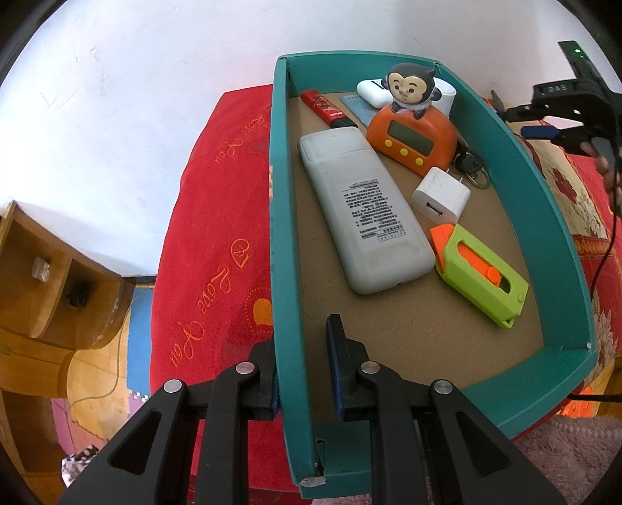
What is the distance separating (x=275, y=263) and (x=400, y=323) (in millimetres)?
82

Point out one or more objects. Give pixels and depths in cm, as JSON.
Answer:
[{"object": "green-and-orange cutter", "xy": [482, 272], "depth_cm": 11.8}, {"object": "white remote", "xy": [366, 218], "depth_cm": 13.6}, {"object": "white charger", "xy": [441, 196], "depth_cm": 13.6}, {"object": "orange clock", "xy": [412, 140], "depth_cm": 14.4}, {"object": "teal box", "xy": [282, 218], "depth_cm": 9.9}]

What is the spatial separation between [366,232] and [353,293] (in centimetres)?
3.6

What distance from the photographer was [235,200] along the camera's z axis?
17.2 centimetres

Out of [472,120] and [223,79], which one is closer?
[472,120]

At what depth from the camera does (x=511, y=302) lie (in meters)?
0.107

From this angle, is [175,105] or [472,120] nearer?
[472,120]

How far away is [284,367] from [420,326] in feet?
0.287

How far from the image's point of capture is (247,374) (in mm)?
75

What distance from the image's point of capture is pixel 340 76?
20.1 centimetres

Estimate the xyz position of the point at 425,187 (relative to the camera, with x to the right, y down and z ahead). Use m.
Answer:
(0.076, -0.048, 0.140)

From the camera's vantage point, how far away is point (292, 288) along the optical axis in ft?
0.286

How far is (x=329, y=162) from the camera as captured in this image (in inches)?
6.10

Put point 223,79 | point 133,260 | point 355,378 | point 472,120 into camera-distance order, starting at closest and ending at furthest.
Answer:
point 355,378, point 472,120, point 223,79, point 133,260

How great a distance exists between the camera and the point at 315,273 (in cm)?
14.1

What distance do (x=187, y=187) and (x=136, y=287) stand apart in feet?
3.714

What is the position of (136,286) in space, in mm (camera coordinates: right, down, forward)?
(-893, 134, 981)

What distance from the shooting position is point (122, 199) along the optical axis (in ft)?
1.429
